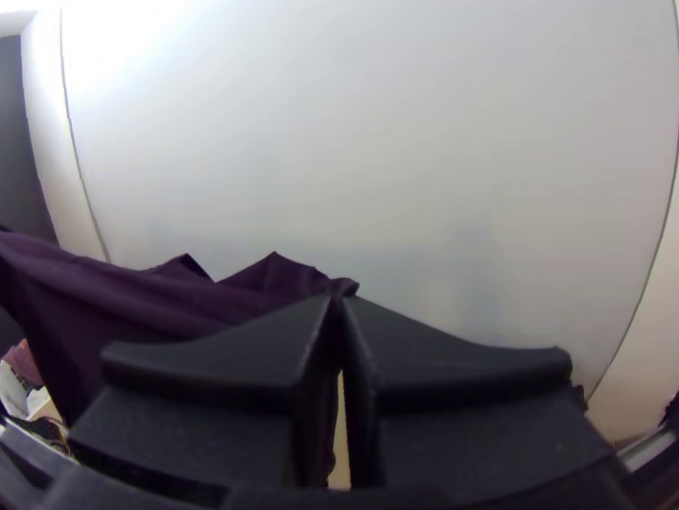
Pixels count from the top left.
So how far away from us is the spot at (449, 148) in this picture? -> 0.58 m
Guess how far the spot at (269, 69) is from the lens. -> 0.59 m
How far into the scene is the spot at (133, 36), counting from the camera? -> 0.61 m
